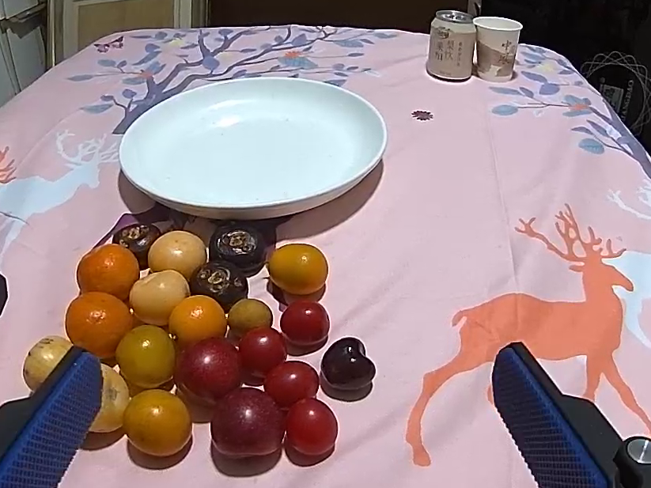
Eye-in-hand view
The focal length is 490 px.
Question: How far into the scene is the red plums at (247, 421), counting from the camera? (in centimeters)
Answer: 22.8 centimeters

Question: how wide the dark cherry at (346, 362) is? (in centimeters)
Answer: 2.8 centimeters

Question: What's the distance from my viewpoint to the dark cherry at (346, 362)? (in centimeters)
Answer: 26.9 centimeters

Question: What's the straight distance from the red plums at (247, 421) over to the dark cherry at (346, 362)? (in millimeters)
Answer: 70 millimeters

